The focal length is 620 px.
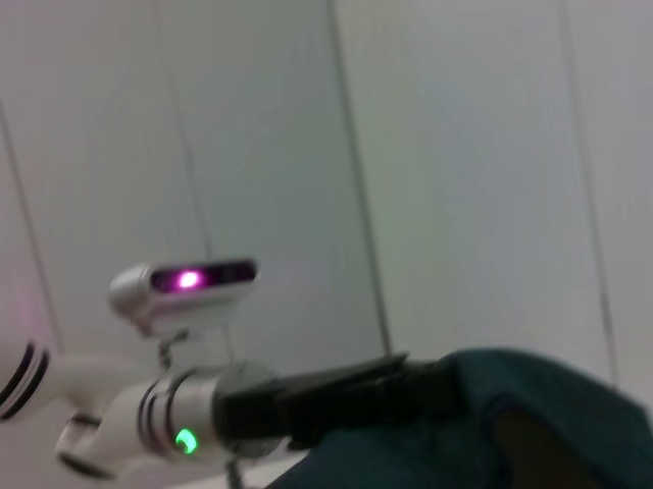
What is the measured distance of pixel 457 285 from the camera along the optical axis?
93.1 cm

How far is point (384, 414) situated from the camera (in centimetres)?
29.4

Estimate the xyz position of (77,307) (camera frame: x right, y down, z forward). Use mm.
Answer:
(-513, 121, 1245)

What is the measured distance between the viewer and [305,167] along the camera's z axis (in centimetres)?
125.4

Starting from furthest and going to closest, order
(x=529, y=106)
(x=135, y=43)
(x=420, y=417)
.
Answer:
(x=135, y=43) → (x=529, y=106) → (x=420, y=417)

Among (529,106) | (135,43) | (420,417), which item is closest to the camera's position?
(420,417)

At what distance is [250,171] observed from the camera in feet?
4.070

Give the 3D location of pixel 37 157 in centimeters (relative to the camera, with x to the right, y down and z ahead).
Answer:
(-55.8, -16.9, 117.4)

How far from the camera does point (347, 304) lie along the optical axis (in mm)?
1313

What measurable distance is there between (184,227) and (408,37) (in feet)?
1.958

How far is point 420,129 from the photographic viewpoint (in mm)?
926

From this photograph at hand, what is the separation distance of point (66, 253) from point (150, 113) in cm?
32.0

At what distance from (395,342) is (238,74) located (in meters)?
0.629

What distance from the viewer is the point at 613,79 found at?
53.8 cm

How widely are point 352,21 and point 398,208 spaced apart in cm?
34.1

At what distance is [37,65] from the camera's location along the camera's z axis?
114.1 cm

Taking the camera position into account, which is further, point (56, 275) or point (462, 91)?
point (56, 275)

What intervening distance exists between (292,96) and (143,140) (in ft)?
0.988

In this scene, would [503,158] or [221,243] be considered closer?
[503,158]

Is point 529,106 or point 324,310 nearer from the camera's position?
point 529,106

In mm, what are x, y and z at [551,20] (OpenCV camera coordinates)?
(208, -216, 596)

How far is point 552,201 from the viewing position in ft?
2.158

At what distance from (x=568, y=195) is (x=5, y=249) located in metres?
1.044
